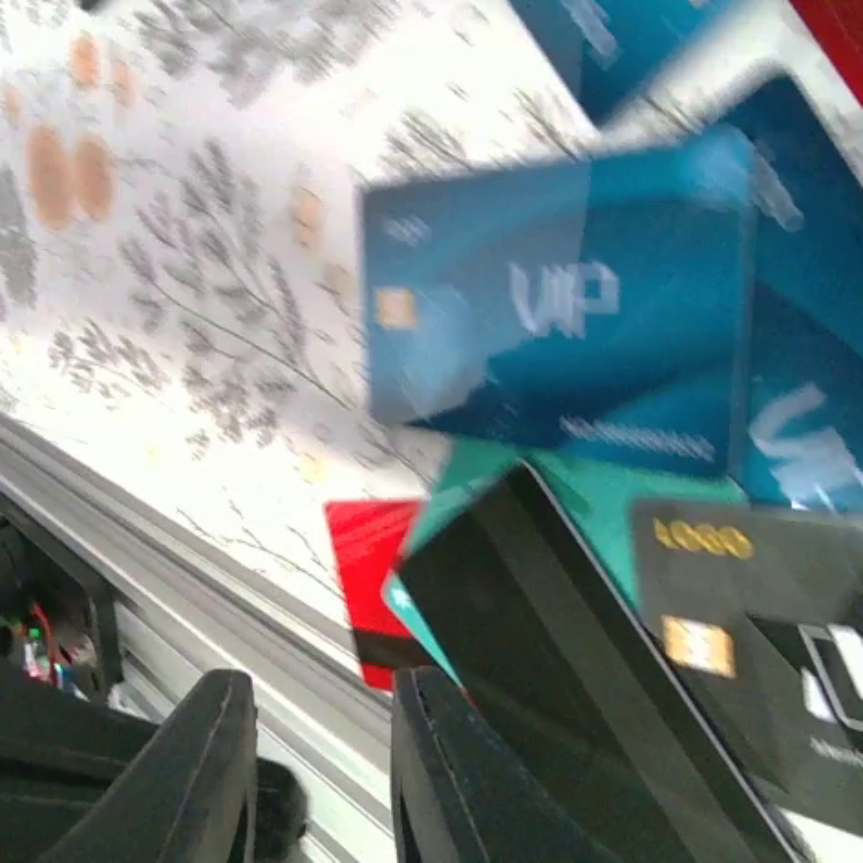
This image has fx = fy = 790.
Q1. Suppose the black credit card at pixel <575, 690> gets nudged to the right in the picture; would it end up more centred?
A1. no

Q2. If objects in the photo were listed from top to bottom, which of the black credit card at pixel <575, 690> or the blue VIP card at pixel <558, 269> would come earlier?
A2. the blue VIP card

